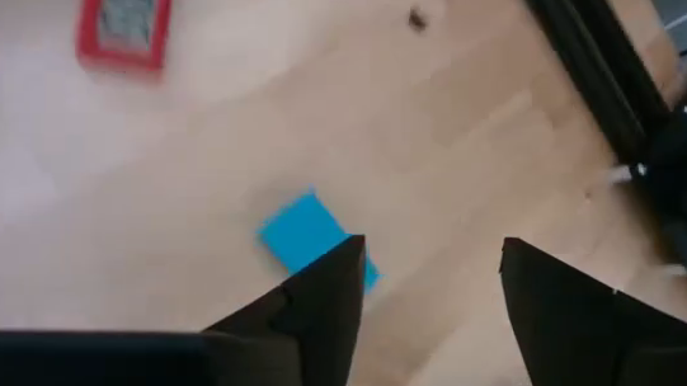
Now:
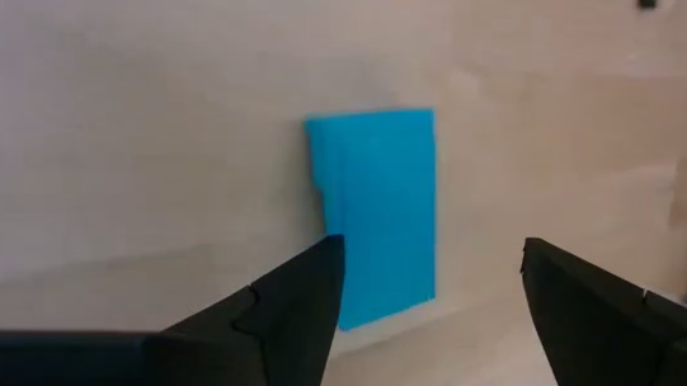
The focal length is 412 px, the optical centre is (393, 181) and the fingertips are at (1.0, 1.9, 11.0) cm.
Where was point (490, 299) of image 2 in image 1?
[435, 254]
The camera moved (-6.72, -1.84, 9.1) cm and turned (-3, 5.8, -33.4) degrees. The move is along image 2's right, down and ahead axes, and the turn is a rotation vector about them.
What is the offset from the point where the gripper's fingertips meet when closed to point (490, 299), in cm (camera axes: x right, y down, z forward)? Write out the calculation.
In image 1: (435, 254)
Lens distortion: small
Corrected for the turn = (435, 254) rotated by (3, -5.8, 33.4) degrees = (355, 232)
Parallax in x = 355 - 490 = -135 px
Pixels from centre = 355 - 393 = -38 px
Depth = (focal length * move right - pixels from centre * move ahead) / parallax = (412 * (-6.72) - (-38) * 9.1) / (-135) = (-2768.64 - (-345.8)) / (-135) = -2422.84 / (-135) = 17.9 cm
Right of the camera = (x - centre x) * depth / focal length = (490 - 393) * 17.9 / 412 = 4.2 cm
Down from the camera = (y - centre y) * depth / focal length = (299 - 181) * 17.9 / 412 = 5.1 cm
Offset = (right, down, depth) - fingertips = (4.2, 5.1, 17.9) - (1.0, 1.9, 11.0) = (3.2, 3.2, 6.9) cm
Would closing now pinch that exact spot? no
